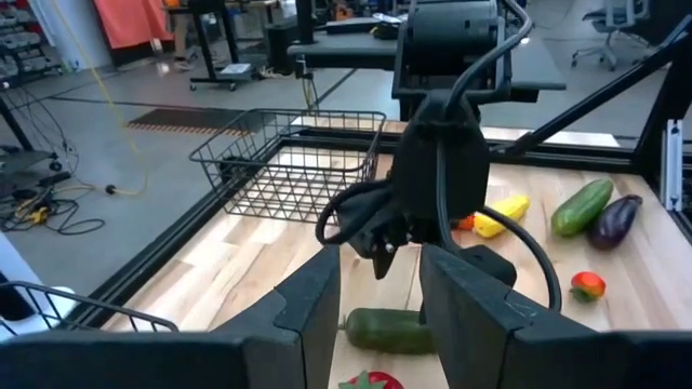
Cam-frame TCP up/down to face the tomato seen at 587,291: down
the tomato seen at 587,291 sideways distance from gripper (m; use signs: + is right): 0.268
